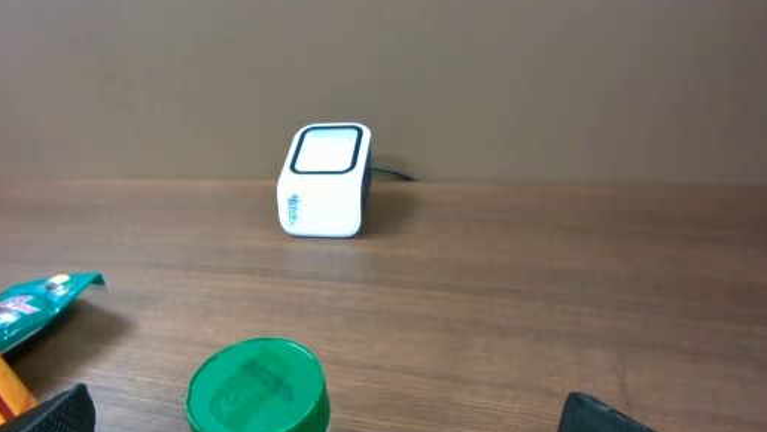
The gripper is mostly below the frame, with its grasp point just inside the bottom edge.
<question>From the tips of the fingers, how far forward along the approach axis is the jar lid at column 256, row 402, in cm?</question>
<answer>9.3 cm along the approach axis.</answer>
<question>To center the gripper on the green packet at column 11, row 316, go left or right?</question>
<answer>Hmm, left.</answer>
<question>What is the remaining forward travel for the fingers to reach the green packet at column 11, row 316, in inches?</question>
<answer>Something like 9.3 in.</answer>
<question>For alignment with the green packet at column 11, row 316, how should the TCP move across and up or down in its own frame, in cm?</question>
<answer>You'd move 24.4 cm to the left and 13.7 cm down.</answer>
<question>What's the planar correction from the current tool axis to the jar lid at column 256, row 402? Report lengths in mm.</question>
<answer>The in-plane displacement from the gripper axis to the jar lid at column 256, row 402 amounts to 31 mm to the left and 85 mm down.</answer>
